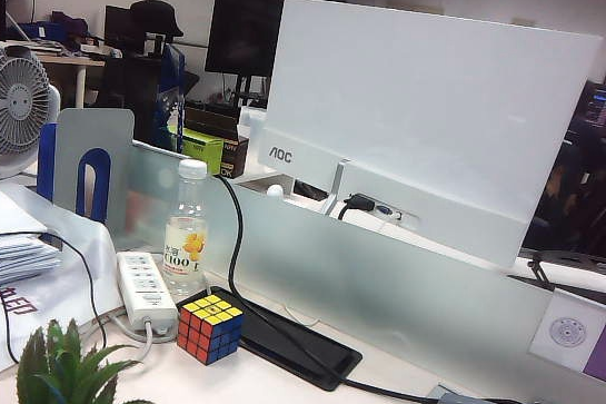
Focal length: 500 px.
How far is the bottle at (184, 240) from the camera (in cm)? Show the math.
Actual span ≈ 20.4 cm
Opposite edges: (182, 295), (188, 160)
Span in pixels = √((188 − 182)² + (295 − 160)²) = 135 px
Depth = focal length × actual span / span in pixels = 500 × 20.4 / 135 = 75.6 cm
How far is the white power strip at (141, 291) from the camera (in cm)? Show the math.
Actual span ≈ 6.1 cm
Opposite edges: (122, 297), (165, 285)
Span in pixels = √((165 − 122)² + (297 − 285)²) = 45 px
Depth = focal length × actual span / span in pixels = 500 × 6.1 / 45 = 67.8 cm
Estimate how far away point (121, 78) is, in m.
2.671
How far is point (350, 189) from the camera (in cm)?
87.4
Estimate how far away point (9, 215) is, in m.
0.732
